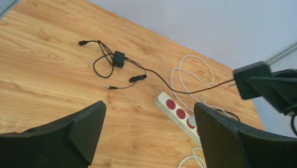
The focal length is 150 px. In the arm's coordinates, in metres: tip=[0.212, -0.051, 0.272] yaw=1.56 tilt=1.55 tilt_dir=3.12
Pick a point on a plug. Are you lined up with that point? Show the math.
Plug: at (245, 86)
Going straight down, the gripper lands at: (96, 159)
Gap right in the image ≈ 0.212 m
Gap up in the image ≈ 0.108 m
Image right, in the arm's axes = (cos(yaw), sin(yaw)) = (cos(1.56), sin(1.56)) = (0.011, 1.000)
Image up, in the arm's axes = (-sin(yaw), cos(yaw)) = (-1.000, 0.011)
Move = gap right · image right + gap up · image up = 0.212 · (0.011, 1.000) + 0.108 · (-1.000, 0.011) = (-0.106, 0.213) m
New position = tip + move = (0.212, -0.051) + (-0.106, 0.213) = (0.106, 0.162) m
Distance to move = √((-0.106)² + 0.213²) = 0.238 m
Lined up (within 0.02 m)? 0.238 ≥ 0.02, so no
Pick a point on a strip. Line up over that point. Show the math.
Strip: at (174, 109)
Going straight down, the gripper lands at: (96, 159)
Gap right in the image ≈ 0.202 m
Gap up in the image ≈ 0.168 m
Image right, in the arm's axes = (cos(yaw), sin(yaw)) = (cos(1.56), sin(1.56)) = (0.011, 1.000)
Image up, in the arm's axes = (-sin(yaw), cos(yaw)) = (-1.000, 0.011)
Move = gap right · image right + gap up · image up = 0.202 · (0.011, 1.000) + 0.168 · (-1.000, 0.011) = (-0.166, 0.204) m
New position = tip + move = (0.212, -0.051) + (-0.166, 0.204) = (0.046, 0.153) m
Distance to move = √((-0.166)² + 0.204²) = 0.263 m
Already lined up (within 0.02 m)? 0.263 ≥ 0.02, so no
